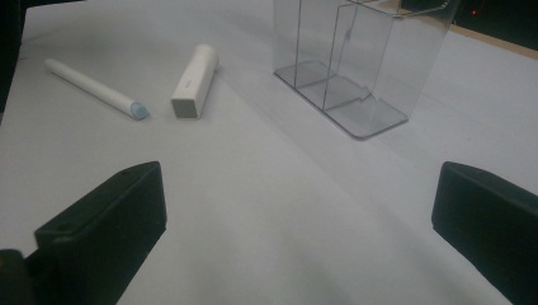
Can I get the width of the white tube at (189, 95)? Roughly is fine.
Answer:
Somewhere near 0.02m.
